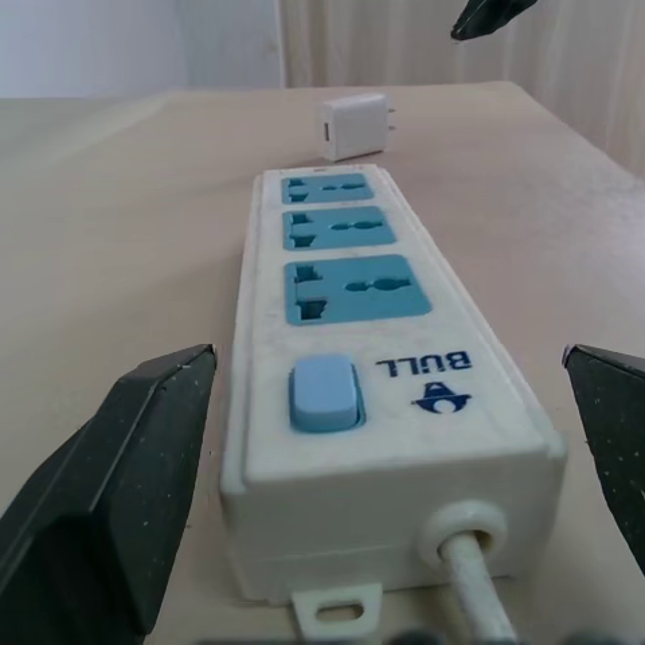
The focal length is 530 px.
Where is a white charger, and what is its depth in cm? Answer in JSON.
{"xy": [355, 125], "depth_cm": 34.5}
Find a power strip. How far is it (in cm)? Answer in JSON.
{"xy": [366, 391], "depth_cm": 10.0}
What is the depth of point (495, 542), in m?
0.092
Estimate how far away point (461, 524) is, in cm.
8.9
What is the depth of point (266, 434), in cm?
8.9
